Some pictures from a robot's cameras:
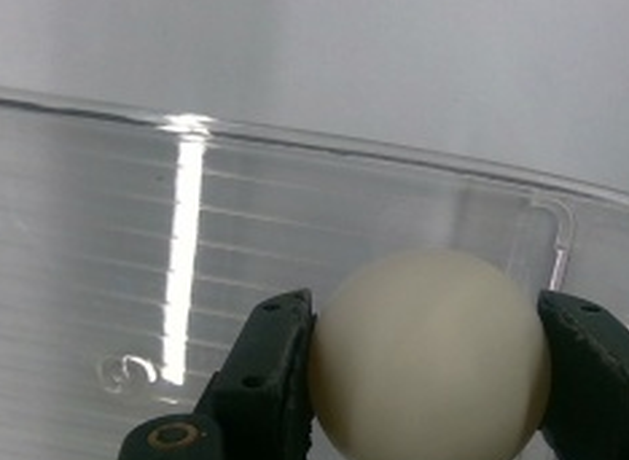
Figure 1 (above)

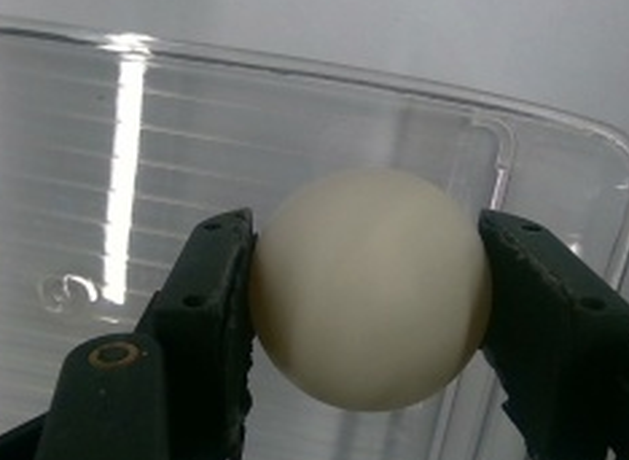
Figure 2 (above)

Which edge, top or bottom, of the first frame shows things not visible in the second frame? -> top
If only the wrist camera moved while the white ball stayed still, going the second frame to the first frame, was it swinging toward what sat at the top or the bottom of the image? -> the top
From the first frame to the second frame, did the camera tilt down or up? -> down
